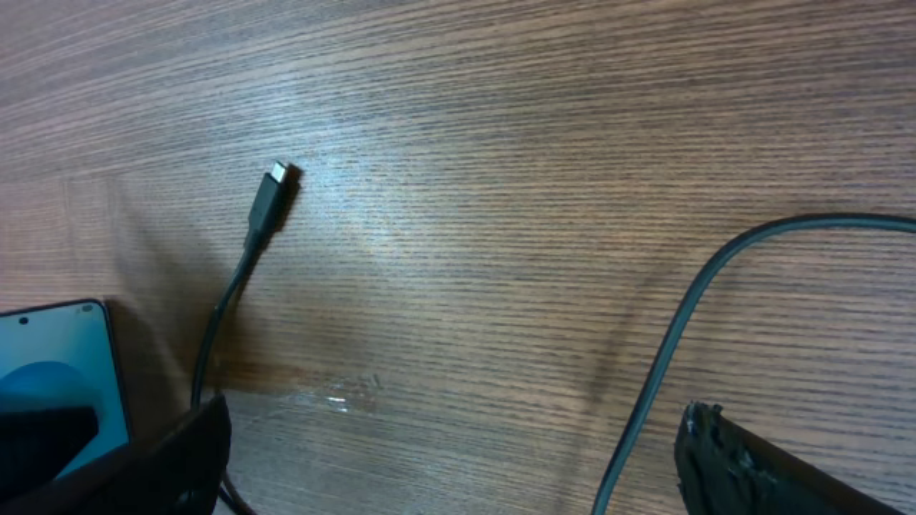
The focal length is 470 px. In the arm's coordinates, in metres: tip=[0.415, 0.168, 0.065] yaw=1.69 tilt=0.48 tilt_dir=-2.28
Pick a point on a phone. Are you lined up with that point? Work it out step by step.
Phone: at (59, 359)
Spot straight below the gripper: (523, 339)
Gap right in the image ≈ -0.213 m
Gap up in the image ≈ -0.026 m
Image right, in the arm's axes = (cos(yaw), sin(yaw)) = (cos(1.69), sin(1.69)) = (-0.119, 0.993)
Image up, in the arm's axes = (-sin(yaw), cos(yaw)) = (-0.993, -0.119)
Move = gap right * image right + gap up * image up = -0.213 * (-0.119, 0.993) + (-0.026) * (-0.993, -0.119) = (0.051, -0.208) m
Target = tip + move = (0.415, 0.168) + (0.051, -0.208) = (0.466, -0.040) m
Distance to move = sqrt(0.051^2 + (-0.208)^2) = 0.214 m
Lined up (within 0.02 m)? 0.214 >= 0.02, so no
